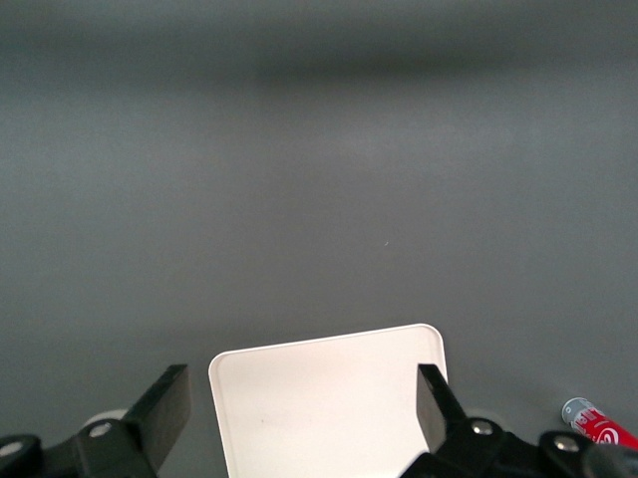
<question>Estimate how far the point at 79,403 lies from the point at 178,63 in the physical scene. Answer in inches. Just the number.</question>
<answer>23</answer>
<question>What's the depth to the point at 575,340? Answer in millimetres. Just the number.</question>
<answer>618</answer>
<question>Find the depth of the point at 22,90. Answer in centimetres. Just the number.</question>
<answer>58</answer>
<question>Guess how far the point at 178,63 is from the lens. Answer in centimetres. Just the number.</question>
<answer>58</answer>
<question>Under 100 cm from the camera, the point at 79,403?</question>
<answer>Yes</answer>
